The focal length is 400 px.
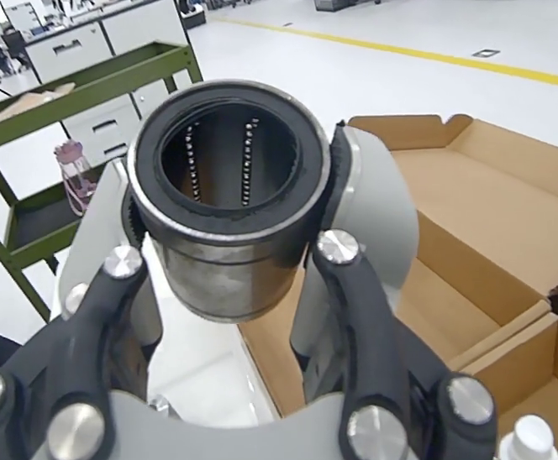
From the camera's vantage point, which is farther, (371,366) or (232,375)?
(232,375)

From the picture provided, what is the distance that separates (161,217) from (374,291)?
51mm

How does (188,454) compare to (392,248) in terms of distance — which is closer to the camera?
(188,454)

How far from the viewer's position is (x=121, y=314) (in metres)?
0.080

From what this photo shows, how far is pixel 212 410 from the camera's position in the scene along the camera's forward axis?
401 mm

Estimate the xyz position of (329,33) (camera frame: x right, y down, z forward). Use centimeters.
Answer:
(44.7, -173.8, 341.3)

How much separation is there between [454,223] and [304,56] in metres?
3.054

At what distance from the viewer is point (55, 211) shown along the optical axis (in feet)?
3.955

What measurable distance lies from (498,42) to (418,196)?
243.4 centimetres

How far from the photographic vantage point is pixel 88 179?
116.2cm

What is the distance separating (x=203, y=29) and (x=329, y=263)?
5795 millimetres

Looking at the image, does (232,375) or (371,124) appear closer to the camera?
(232,375)

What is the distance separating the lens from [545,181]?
0.504 meters

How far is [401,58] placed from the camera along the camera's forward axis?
8.265ft

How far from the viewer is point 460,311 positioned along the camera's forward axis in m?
0.400

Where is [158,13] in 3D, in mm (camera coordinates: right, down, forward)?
(-457, -804, 1366)

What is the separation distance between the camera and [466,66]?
2.166m

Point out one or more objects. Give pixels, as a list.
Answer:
- bearing (228, 204)
